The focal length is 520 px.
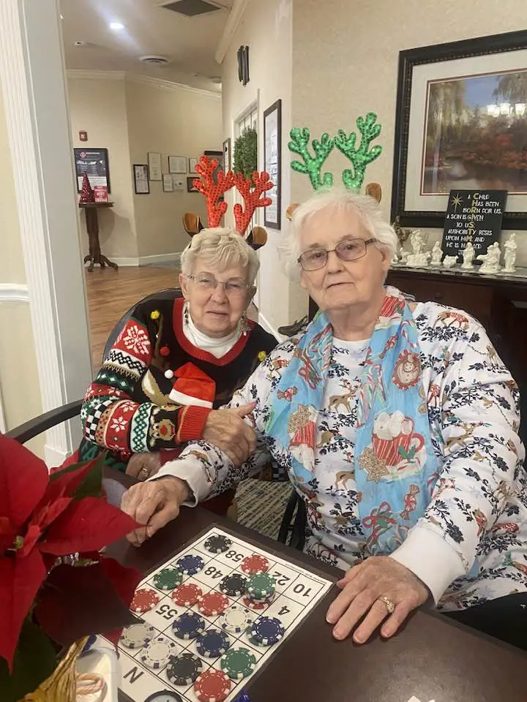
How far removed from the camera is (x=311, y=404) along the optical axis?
4.00 feet

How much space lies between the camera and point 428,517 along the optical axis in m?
0.93

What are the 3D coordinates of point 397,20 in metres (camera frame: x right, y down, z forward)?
(0.76, -1.87, 2.96)

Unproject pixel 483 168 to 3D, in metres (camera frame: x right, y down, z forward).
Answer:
(1.20, -1.00, 2.87)

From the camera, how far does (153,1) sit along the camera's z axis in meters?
5.30

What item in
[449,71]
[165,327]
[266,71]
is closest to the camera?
[165,327]

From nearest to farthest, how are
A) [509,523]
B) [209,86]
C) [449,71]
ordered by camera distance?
1. [509,523]
2. [449,71]
3. [209,86]

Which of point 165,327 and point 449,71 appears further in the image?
point 449,71

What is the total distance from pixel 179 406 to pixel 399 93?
249 cm

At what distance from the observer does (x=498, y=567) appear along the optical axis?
1087 millimetres

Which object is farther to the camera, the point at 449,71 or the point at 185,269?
the point at 449,71

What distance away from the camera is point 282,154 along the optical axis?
3.84 m

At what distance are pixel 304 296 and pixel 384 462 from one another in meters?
2.59

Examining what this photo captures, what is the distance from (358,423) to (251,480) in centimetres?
174

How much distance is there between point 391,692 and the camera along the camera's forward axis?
635 mm

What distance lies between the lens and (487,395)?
109 centimetres

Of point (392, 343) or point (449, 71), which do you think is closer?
point (392, 343)

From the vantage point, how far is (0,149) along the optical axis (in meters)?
2.07

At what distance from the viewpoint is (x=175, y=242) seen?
9.92 m

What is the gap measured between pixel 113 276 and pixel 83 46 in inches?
123

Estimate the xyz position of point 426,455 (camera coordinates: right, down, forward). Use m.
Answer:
(0.35, 0.23, 1.13)

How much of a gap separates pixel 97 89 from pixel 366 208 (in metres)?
8.69

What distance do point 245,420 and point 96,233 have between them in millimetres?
8040
